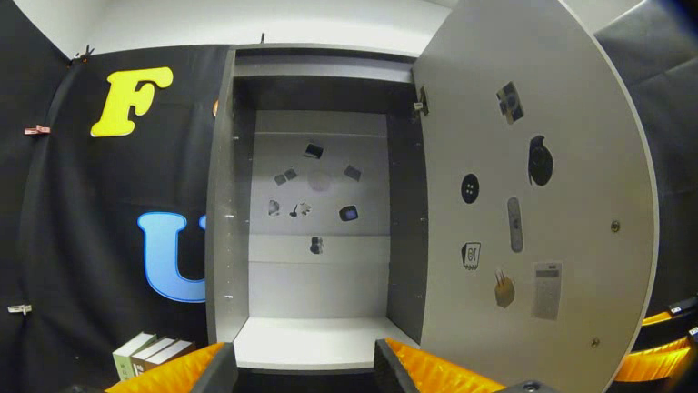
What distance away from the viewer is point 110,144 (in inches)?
28.68

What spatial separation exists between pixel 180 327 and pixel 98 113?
0.92 m

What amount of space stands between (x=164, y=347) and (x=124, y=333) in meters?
0.38

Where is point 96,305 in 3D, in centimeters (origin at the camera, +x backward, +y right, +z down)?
(-61.4, -80.5, 40.1)

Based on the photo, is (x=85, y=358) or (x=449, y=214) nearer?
(x=449, y=214)

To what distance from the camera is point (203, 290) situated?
75.2 centimetres

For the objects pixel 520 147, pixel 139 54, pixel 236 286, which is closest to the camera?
pixel 520 147

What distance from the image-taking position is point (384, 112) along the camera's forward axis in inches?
30.06

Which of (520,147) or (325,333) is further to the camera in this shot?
(325,333)

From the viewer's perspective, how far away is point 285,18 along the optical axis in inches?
44.37

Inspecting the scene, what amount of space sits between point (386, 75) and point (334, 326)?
62.3 cm

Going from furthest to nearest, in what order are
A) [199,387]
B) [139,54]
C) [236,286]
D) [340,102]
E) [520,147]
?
[139,54] → [340,102] → [236,286] → [520,147] → [199,387]

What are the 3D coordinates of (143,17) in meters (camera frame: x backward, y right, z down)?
(-0.899, -0.949, -1.045)

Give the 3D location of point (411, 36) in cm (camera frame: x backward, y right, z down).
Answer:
(-128.7, 35.9, -93.8)

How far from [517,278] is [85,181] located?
1140 millimetres

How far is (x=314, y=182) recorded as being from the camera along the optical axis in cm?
74.6

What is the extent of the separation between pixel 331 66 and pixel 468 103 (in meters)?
0.29

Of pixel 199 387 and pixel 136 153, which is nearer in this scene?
pixel 199 387

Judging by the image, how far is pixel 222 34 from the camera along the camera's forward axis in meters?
1.00

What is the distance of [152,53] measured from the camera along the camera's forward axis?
0.84m

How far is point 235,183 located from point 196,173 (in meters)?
0.38

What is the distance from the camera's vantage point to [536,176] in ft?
0.78

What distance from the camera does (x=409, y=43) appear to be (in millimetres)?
1275
